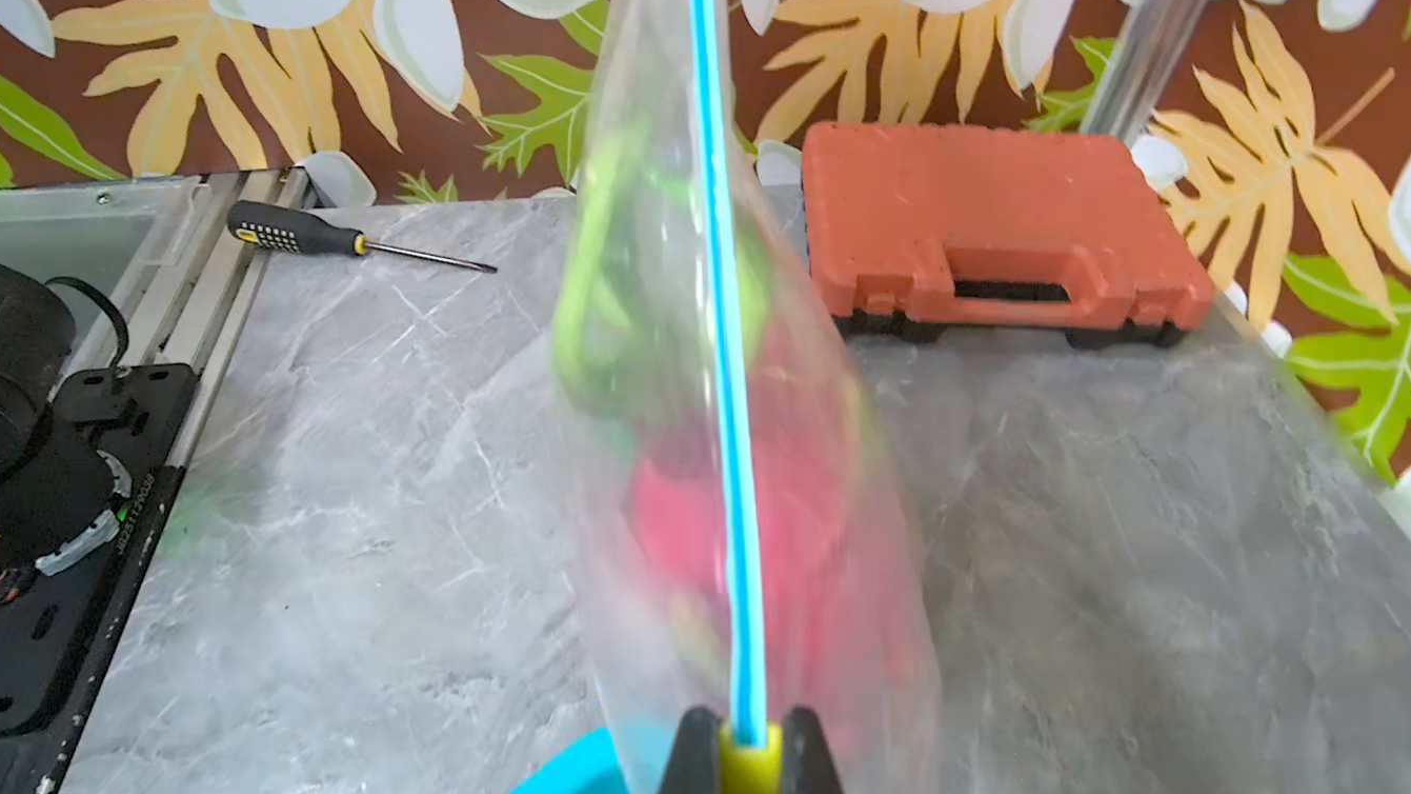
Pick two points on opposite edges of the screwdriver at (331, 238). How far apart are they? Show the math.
Physical size ≈ 19.2 cm
Edge pixels: (226, 219), (496, 270)
Size in pixels = sqrt((496 - 226)^2 + (270 - 219)^2) = 275 px
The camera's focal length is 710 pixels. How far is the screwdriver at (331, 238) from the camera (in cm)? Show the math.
Depth = focal length * physical size / size in pixels = 710 * 19.2 / 275 = 49.6 cm
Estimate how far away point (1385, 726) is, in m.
0.35
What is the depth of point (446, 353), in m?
0.47
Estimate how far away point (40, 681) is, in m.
0.32
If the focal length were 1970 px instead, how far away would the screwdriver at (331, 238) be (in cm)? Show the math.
Depth = focal length * physical size / size in pixels = 1970 * 19.2 / 275 = 137.5 cm
